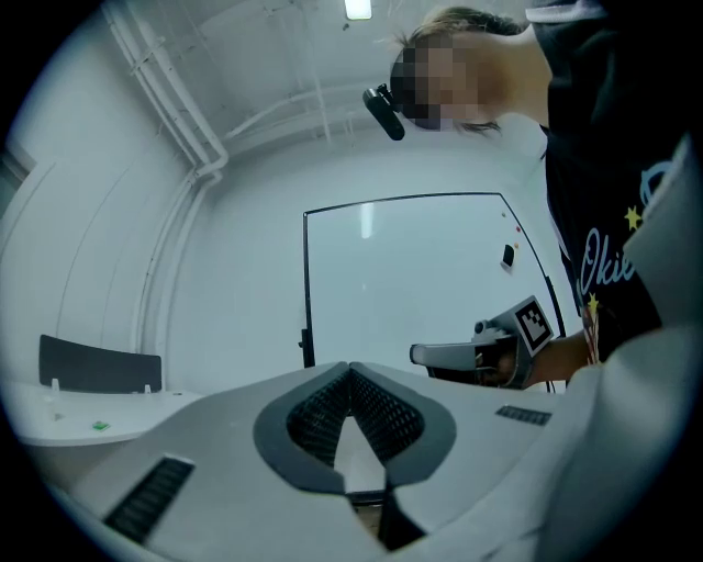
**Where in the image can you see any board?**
(x=417, y=276)

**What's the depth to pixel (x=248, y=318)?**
38.7 in

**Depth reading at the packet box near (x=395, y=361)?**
no packet box visible

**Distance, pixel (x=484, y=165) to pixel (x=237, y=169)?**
112.8 in

